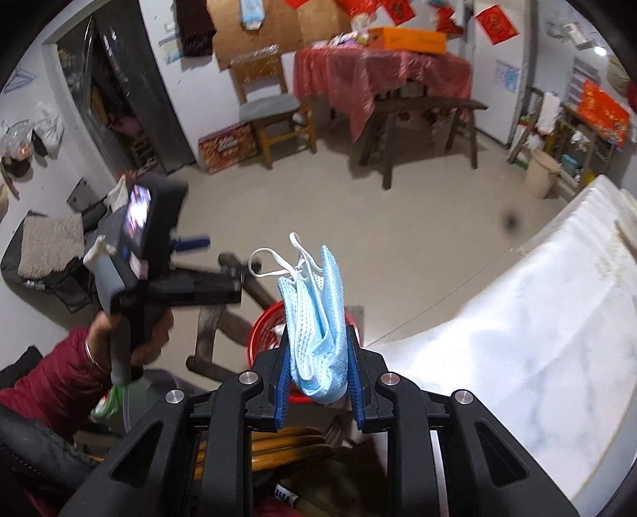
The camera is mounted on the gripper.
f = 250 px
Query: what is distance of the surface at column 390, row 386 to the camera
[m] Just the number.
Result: 0.072
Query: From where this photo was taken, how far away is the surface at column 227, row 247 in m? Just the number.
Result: 1.189
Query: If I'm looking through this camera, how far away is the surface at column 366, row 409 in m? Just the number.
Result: 0.067
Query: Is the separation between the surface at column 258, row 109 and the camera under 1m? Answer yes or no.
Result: No.
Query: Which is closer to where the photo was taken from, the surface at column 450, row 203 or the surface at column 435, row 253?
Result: surface at column 435, row 253
